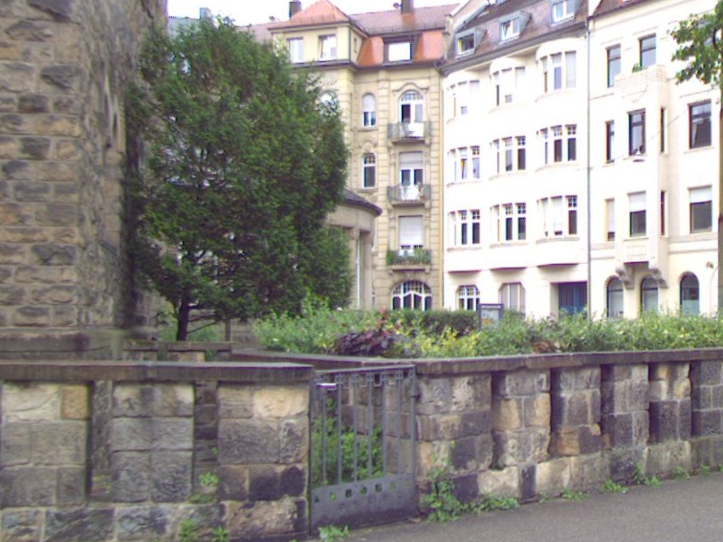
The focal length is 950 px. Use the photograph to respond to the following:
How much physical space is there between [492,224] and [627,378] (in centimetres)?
4375

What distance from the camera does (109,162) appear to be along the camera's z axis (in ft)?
41.9

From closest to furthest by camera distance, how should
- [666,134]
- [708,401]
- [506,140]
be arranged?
[708,401] → [666,134] → [506,140]

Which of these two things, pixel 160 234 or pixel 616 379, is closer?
pixel 616 379

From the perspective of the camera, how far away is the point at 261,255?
12923 mm

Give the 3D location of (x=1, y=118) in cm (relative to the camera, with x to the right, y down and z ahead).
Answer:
(-314, -130, 898)

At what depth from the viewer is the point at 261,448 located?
586 centimetres

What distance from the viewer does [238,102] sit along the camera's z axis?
14121 mm

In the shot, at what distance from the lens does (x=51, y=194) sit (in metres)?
9.01

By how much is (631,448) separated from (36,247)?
552cm

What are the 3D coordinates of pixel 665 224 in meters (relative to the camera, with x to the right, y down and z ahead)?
(13.69, -2.03, 41.46)

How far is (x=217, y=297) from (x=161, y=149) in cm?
202

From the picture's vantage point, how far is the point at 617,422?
7.67m

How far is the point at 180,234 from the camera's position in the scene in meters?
12.8

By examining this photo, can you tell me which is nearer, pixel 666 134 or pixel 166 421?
pixel 166 421

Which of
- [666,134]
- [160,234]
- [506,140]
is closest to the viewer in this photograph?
[160,234]

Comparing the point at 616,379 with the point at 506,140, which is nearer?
the point at 616,379

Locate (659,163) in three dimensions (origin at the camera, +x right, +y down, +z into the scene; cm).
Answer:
(1336, -461, 4129)

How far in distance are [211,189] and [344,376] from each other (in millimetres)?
7229

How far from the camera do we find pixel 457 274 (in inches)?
2132

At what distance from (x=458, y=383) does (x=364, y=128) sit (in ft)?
170

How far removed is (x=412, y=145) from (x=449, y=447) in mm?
50746

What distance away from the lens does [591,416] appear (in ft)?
24.8
